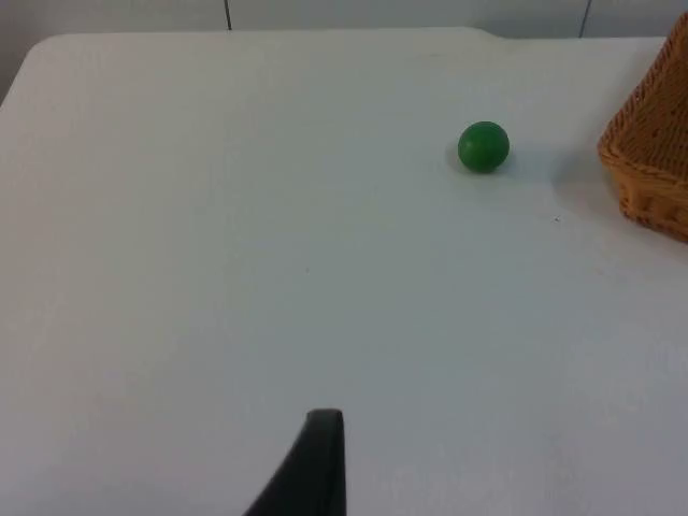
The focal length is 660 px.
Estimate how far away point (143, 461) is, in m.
0.41
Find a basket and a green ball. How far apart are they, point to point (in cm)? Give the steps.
Basket: pixel (649, 151), depth ≈ 58.1 cm
Green ball: pixel (483, 146), depth ≈ 56.9 cm
Offset in the image plane ≈ 14.7 cm
Depth offset = 58.1 − 56.9 = 1.2 cm
Total distance = √(offset in the image plane² + depth offset²) = √(14.7² + 1.2²) = 14.7 cm
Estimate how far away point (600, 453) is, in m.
0.42
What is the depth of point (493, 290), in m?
0.50
